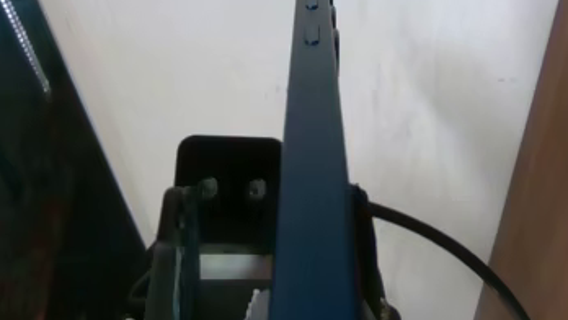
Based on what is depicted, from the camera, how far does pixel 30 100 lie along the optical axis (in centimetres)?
204.2

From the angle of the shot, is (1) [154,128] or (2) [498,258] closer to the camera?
(1) [154,128]

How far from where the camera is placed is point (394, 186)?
0.526 meters

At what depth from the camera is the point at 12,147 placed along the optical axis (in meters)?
2.068

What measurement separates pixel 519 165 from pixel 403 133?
0.138 metres

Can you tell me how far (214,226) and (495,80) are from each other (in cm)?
33.9

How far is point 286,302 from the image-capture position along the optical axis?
0.075 meters

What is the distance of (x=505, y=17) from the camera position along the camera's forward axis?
40.3cm

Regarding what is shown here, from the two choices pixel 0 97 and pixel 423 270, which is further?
pixel 0 97

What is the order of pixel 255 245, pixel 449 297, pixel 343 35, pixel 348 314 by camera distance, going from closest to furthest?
pixel 348 314, pixel 255 245, pixel 343 35, pixel 449 297

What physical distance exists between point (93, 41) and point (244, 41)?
106 mm

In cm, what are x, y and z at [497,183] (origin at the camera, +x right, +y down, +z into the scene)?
(22.4, 2.5, 54.3)

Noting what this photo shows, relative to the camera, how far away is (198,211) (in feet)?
0.649

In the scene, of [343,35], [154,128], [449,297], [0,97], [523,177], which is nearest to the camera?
[343,35]

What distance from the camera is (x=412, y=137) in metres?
0.483

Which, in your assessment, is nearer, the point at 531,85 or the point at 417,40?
the point at 417,40

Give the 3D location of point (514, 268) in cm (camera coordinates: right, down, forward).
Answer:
(25.3, 11.9, 57.0)

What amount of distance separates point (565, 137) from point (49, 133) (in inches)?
79.27

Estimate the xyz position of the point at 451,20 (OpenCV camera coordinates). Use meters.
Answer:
(0.132, -0.109, 0.400)

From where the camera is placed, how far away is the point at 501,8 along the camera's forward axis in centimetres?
39.7

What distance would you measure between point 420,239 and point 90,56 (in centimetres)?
39.0

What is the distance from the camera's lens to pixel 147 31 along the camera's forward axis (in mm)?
381

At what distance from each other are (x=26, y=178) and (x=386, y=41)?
6.610 ft
